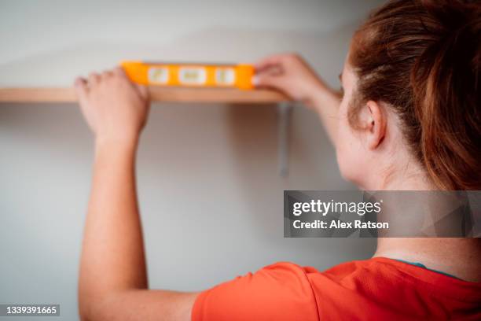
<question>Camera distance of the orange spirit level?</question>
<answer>1.04 metres</answer>
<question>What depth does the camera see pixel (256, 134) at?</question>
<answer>1.25 metres</answer>
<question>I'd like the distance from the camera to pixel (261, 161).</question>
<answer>1.25 metres</answer>
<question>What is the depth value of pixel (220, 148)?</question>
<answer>1.23 metres</answer>
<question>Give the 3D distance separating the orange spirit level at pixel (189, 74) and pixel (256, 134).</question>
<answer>0.26 metres</answer>
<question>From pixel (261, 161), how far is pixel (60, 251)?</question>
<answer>0.44 metres</answer>
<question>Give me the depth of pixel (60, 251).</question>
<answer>1.16 metres</answer>
